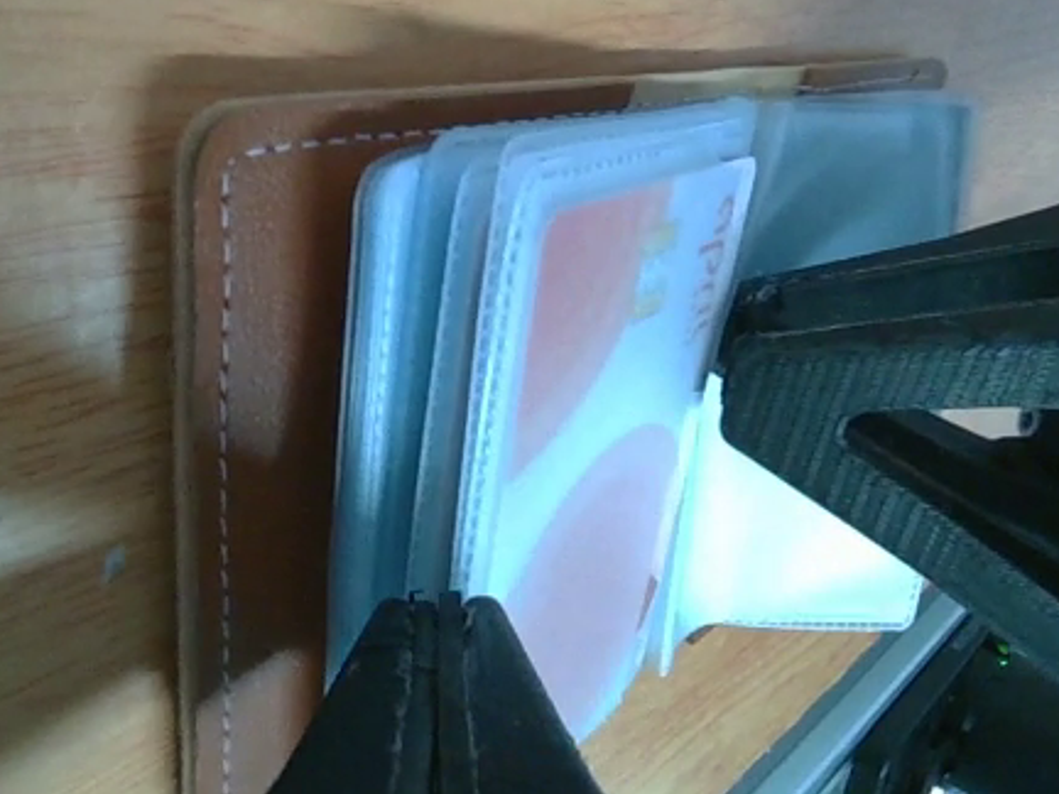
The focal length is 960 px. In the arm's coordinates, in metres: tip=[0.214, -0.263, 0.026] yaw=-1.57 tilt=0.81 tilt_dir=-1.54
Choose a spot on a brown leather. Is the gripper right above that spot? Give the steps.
Brown leather: at (268, 417)
Going straight down, the gripper lands at: (343, 583)
Offset right in the image: about -0.008 m
Offset up in the image: about 0.025 m
Image right, in the arm's axes = (cos(yaw), sin(yaw)) = (cos(-1.57), sin(-1.57)) = (0.001, -1.000)
Image up, in the arm's axes = (-sin(yaw), cos(yaw)) = (1.000, 0.001)
Move = offset right * image right + offset up * image up = -0.008 * (0.001, -1.000) + 0.025 * (1.000, 0.001) = (0.025, 0.008) m
Goal = tip + move = (0.214, -0.263) + (0.025, 0.008) = (0.239, -0.255) m
Length of the move = sqrt(0.025^2 + 0.008^2) = 0.026 m
Lined up (within 0.02 m)? 0.026 >= 0.02, so no
